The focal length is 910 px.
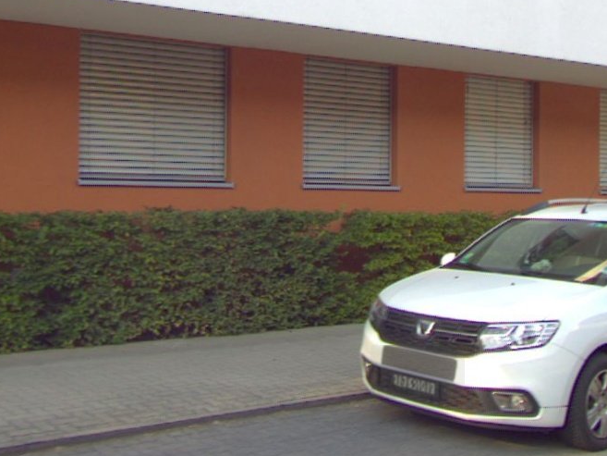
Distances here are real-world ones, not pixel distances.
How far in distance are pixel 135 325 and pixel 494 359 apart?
4.40m

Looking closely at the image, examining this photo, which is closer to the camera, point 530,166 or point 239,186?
point 239,186

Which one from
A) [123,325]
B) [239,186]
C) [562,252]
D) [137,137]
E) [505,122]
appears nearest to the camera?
[562,252]

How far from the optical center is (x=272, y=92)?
10904 millimetres

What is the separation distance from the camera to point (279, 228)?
33.8 ft

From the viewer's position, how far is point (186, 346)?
8808 millimetres

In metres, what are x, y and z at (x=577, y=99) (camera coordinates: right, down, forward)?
(4.15, -1.91, 14.50)

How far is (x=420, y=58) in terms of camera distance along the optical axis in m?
12.0

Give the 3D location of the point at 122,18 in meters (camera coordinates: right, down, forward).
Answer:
(-1.83, -2.02, 8.95)

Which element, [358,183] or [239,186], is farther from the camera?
[358,183]

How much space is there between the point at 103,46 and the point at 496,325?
5.59m

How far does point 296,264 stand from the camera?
1023 cm

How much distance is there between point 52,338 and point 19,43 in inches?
113

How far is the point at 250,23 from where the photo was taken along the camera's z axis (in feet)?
30.6

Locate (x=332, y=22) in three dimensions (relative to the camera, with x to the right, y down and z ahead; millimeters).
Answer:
(280, -2054, 9498)

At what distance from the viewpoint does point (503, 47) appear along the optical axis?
1116 cm

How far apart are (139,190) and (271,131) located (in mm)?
1904

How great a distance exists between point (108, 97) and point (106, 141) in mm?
477

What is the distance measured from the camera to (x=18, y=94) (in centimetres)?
893

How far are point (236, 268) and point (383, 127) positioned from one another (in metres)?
2.94

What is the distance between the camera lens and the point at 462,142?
43.1ft

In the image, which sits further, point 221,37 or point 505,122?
point 505,122

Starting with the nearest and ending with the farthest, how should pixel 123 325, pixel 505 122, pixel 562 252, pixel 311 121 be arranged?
pixel 562 252
pixel 123 325
pixel 311 121
pixel 505 122
